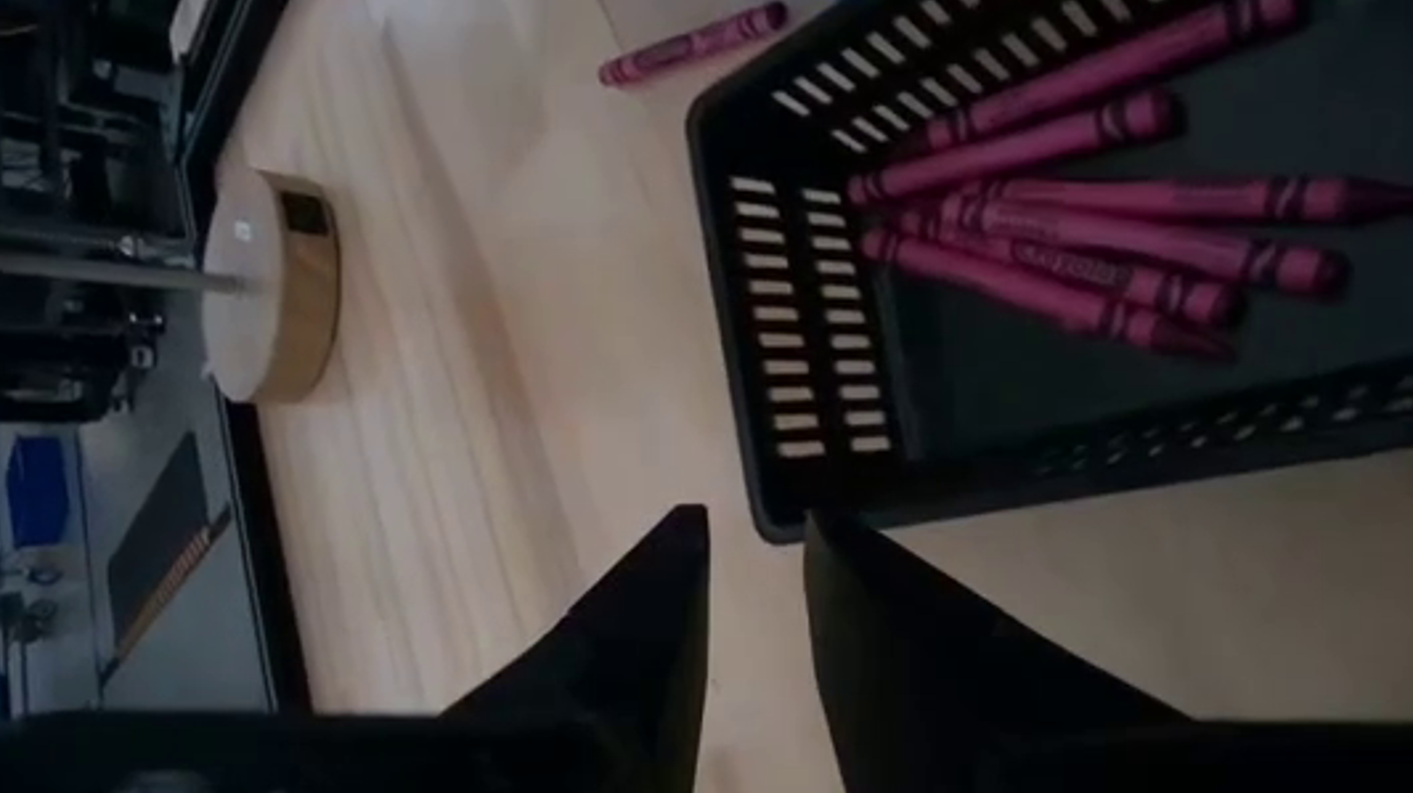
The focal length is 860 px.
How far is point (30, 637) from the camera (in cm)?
490.8
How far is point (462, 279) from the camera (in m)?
0.393
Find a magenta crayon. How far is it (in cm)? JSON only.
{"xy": [748, 25], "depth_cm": 27.0}
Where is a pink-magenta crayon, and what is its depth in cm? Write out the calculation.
Location: (1138, 118)
Endpoints: (849, 184), (1180, 108)
Size in the image = √((1180 - 849)² + (184 - 108)²) = 340 px
Real size ≈ 7.9 cm
Distance = focal length · real size / size in the image = 860 · 7.9 / 340 = 20.0 cm
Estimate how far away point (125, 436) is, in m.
4.088
